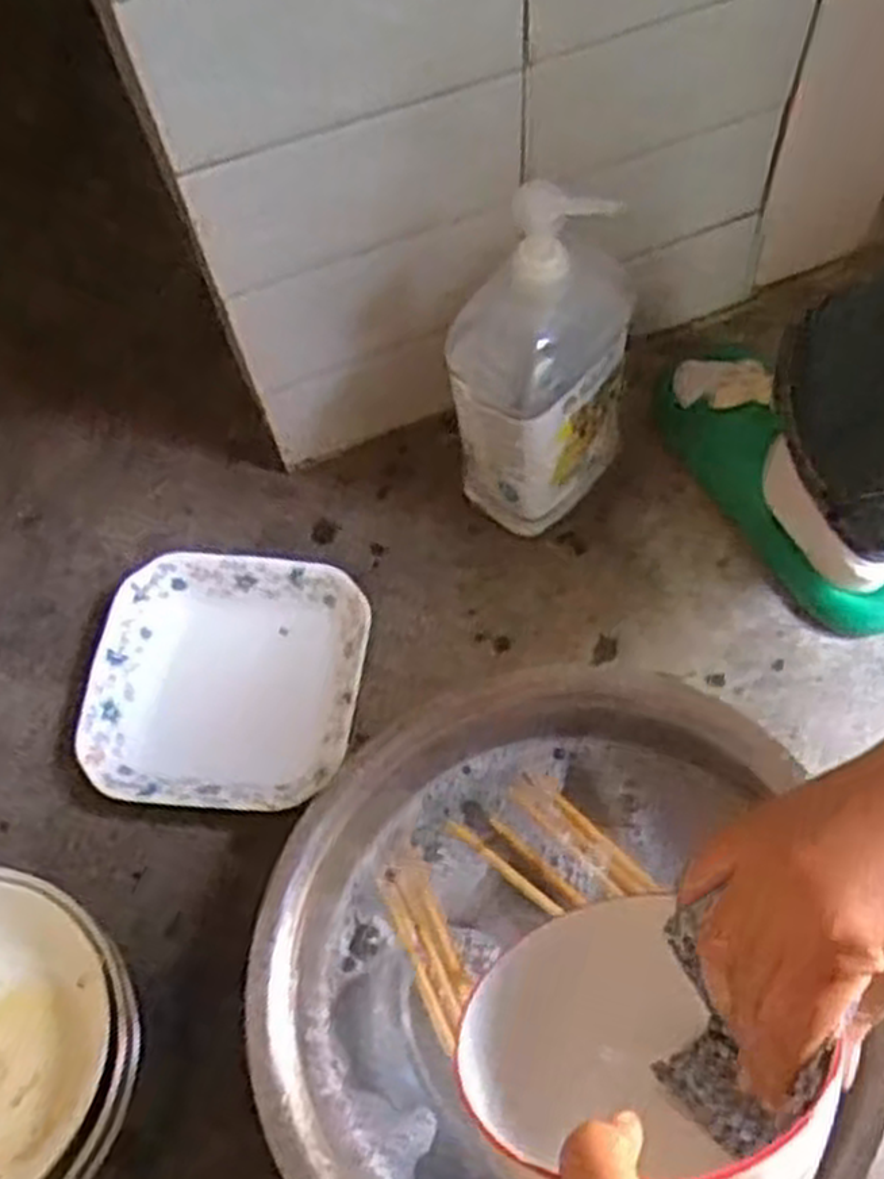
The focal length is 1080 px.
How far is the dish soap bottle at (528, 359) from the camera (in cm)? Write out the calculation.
Endpoints: (556, 184), (513, 534)
Real size ≈ 23.1 cm
Size in pixels = √((556 − 513)² + (534 − 184)²) = 353 px
Depth = focal length × real size / size in pixels = 1080 × 23.1 / 353 = 70.7 cm
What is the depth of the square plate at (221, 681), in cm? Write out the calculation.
Endpoints: (85, 681), (360, 681)
Real size ≈ 18.8 cm
Size in pixels = 360 − 85 = 275 px
Depth = focal length × real size / size in pixels = 1080 × 18.8 / 275 = 73.8 cm
